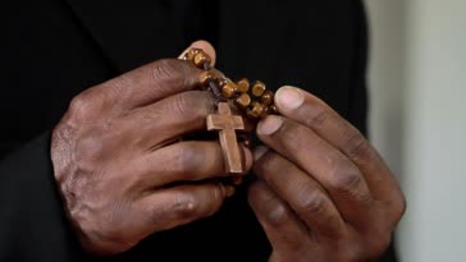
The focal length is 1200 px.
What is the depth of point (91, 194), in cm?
65.4
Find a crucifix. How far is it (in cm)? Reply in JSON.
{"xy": [228, 136], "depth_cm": 64.4}
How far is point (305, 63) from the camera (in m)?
0.89
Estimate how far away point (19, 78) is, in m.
0.79
